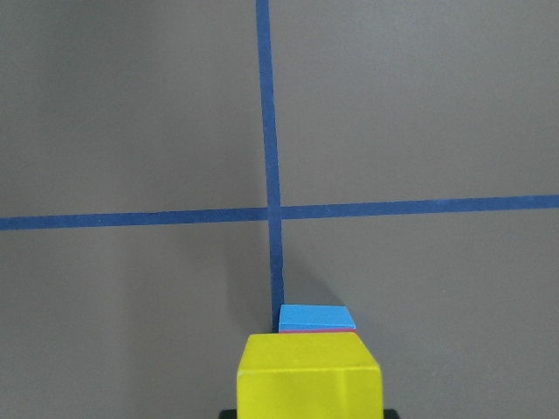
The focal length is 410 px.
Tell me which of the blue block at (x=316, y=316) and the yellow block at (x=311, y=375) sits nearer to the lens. yellow block
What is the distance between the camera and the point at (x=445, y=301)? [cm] 31.0
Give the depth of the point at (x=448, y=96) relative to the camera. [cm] 30.6
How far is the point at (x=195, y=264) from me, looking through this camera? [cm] 31.6
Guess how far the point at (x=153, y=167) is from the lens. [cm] 31.5
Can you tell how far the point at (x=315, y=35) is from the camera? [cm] 30.8
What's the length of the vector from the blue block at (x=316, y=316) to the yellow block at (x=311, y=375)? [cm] 14.3
